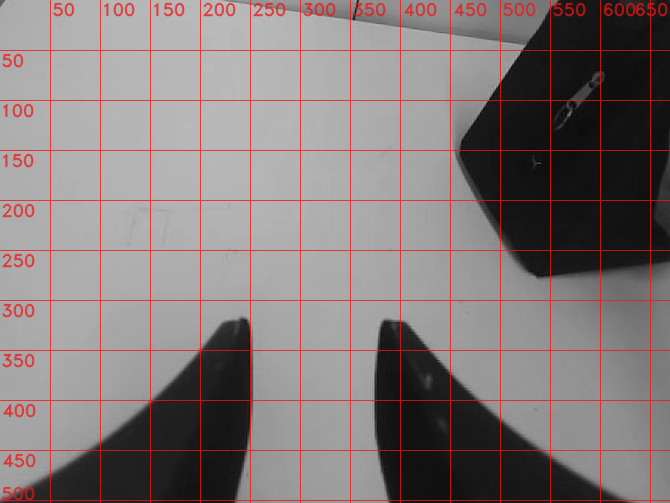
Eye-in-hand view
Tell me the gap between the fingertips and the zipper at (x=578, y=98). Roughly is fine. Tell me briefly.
Looks like 36cm.
